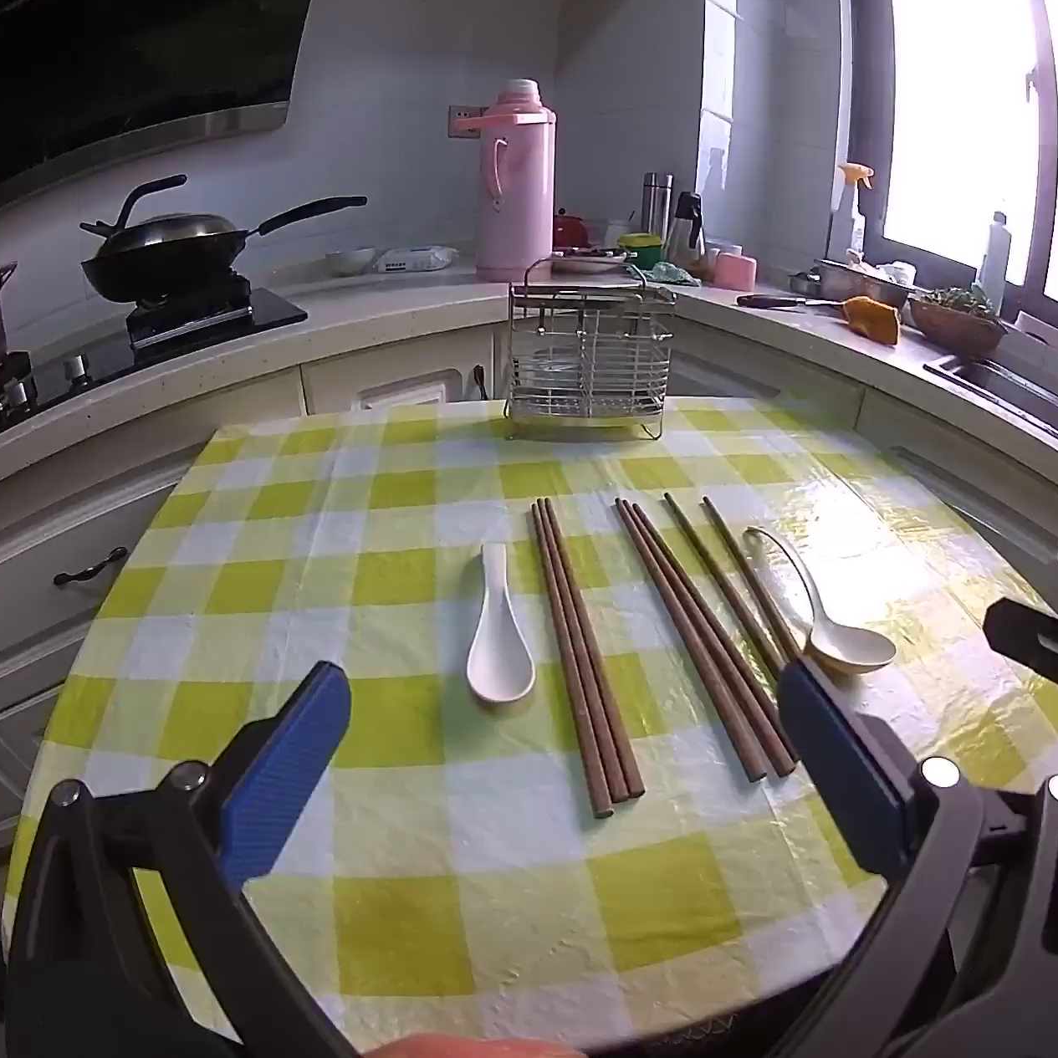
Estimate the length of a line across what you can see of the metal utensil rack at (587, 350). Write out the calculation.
Real size ≈ 15.5 cm
Edge pixels: (510, 345), (670, 353)
Size in the image = √((670 − 510)² + (353 − 345)²) = 160 px
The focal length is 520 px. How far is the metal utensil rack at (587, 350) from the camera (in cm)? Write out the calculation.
Distance = focal length × real size / size in the image = 520 × 15.5 / 160 = 50.4 cm
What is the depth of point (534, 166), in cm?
69.3
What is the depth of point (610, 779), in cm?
22.2
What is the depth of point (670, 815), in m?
0.210
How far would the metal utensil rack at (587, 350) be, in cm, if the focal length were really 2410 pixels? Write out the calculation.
Distance = focal length × real size / size in the image = 2410 × 15.5 / 160 = 233.5 cm
